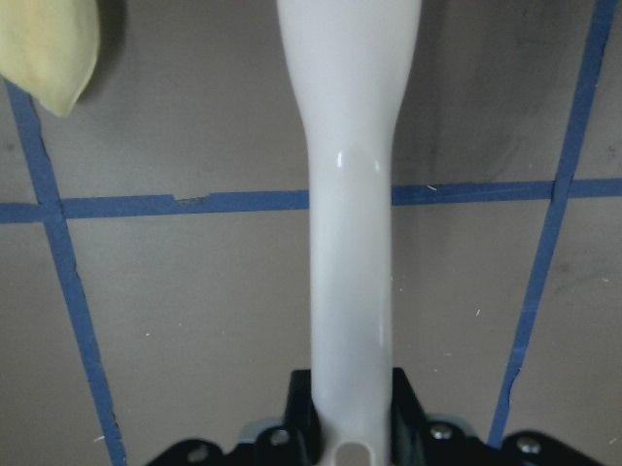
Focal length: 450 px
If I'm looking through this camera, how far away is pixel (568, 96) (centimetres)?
Roughly 20.5 cm from the viewpoint.
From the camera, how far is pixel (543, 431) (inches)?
Close to 12.2 in.
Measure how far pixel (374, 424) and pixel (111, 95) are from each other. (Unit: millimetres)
Around 160 mm.
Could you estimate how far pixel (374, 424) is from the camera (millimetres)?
I'd say 129 mm.
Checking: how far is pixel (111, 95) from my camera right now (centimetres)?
I'd say 18.5 cm.
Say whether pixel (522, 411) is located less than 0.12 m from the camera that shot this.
No.
